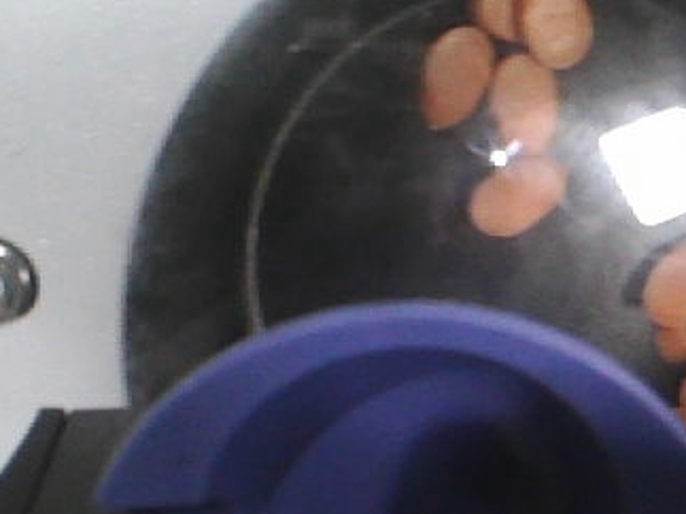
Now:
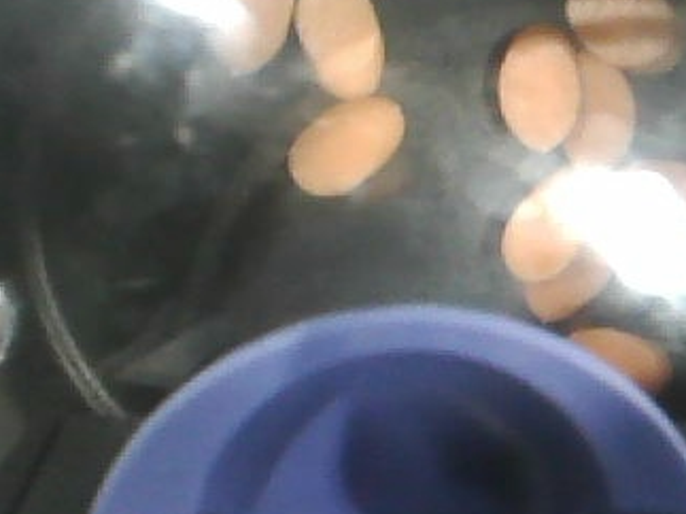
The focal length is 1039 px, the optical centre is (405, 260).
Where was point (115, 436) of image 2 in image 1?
on the gripper
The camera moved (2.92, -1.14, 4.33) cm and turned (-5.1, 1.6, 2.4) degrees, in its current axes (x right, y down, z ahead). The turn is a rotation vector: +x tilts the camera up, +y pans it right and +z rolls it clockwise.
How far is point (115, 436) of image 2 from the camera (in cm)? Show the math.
Same point in image 1: it moves with the camera, so can't triangulate
Estimated depth ~ 10.1 cm
